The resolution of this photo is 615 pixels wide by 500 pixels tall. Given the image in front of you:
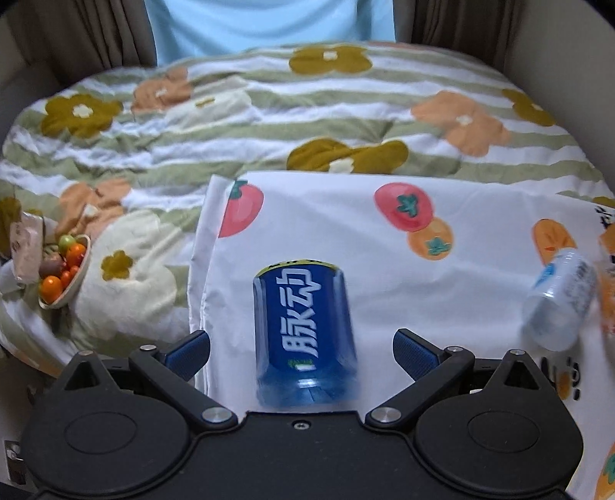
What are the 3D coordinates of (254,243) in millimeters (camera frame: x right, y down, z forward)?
(-42, -22, 257)

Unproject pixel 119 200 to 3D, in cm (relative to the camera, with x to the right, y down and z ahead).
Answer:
(-43.4, -16.0, 57.4)

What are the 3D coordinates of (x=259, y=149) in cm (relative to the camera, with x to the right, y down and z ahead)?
(-9.3, -26.3, 59.7)

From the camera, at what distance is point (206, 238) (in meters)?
0.258

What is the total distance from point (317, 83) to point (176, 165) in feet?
1.476

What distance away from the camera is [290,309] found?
6.44 inches

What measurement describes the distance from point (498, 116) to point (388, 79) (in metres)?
0.352

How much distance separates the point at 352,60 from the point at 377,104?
255mm

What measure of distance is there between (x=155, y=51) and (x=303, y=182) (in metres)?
1.353

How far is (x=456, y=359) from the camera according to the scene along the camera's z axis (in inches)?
3.37

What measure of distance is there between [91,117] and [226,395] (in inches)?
38.94

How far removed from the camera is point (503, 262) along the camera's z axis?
8.93 inches

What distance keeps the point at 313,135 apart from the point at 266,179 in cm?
37.0

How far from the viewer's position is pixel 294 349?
0.501 feet

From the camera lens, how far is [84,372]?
7.3cm

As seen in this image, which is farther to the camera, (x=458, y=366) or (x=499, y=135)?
(x=499, y=135)

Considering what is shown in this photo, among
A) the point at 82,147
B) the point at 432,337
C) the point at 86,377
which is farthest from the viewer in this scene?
the point at 82,147

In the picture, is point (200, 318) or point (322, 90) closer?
point (200, 318)

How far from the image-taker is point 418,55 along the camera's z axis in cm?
75.5

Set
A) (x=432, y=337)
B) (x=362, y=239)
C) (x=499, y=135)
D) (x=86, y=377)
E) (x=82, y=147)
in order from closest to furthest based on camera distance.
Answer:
(x=86, y=377) < (x=432, y=337) < (x=362, y=239) < (x=499, y=135) < (x=82, y=147)

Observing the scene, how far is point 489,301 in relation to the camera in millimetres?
211

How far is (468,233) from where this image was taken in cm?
24.4
